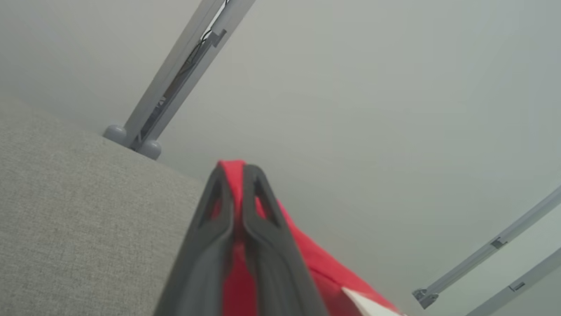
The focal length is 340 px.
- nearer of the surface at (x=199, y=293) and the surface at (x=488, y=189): surface at (x=199, y=293)
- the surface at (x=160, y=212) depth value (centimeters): 31
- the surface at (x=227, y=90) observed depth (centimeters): 64
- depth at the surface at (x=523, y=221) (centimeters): 105
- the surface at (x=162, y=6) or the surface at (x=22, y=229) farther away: surface at (x=162, y=6)
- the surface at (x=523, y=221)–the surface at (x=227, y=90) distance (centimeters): 94
